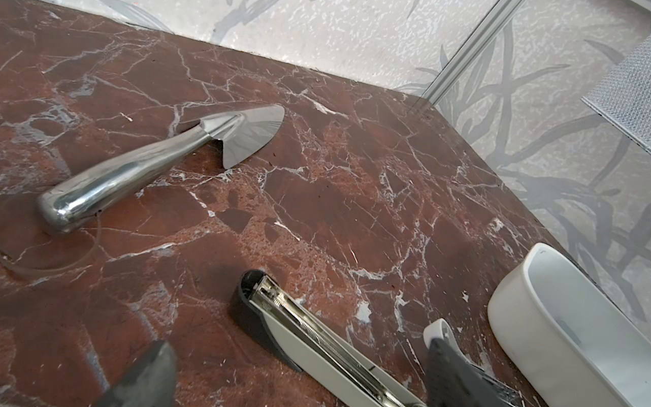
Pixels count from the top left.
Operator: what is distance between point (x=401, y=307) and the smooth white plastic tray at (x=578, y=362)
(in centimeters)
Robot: 15.0 cm
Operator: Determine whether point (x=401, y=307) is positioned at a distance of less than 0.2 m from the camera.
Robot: no
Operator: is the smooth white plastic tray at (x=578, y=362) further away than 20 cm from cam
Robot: yes
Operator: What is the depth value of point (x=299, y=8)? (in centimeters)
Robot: 51.3 cm
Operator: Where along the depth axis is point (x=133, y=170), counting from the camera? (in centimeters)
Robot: 22.1 cm
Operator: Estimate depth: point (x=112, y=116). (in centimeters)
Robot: 27.3 cm
